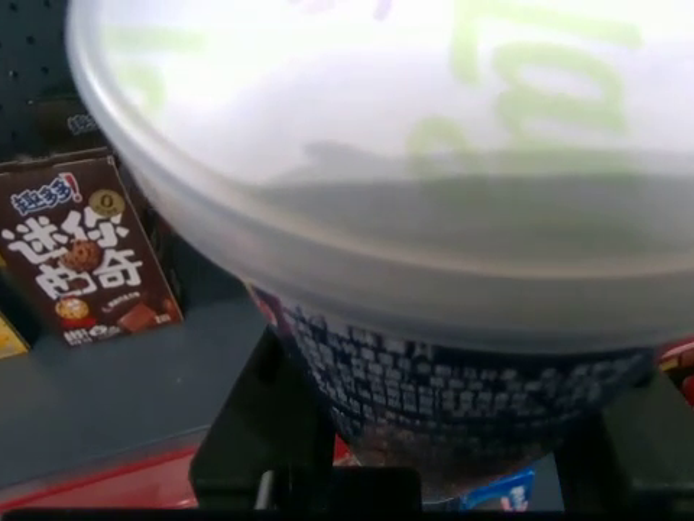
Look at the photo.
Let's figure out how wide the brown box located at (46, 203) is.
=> 9.3 cm or so.
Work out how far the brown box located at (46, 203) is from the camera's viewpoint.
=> Roughly 29.6 cm.
